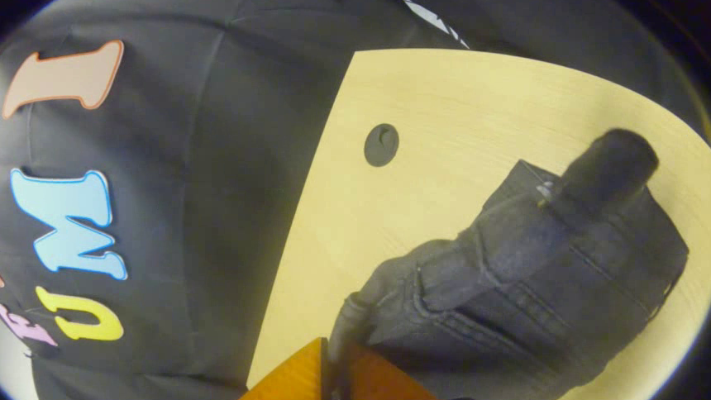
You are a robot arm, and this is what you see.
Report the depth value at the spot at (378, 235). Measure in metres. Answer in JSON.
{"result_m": 0.317}
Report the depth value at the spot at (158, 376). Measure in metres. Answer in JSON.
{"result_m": 0.683}
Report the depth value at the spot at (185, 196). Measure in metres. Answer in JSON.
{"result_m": 0.477}
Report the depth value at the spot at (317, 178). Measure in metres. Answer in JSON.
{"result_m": 0.459}
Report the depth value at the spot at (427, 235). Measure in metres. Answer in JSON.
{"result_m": 0.257}
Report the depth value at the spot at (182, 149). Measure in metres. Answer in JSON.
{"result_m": 0.434}
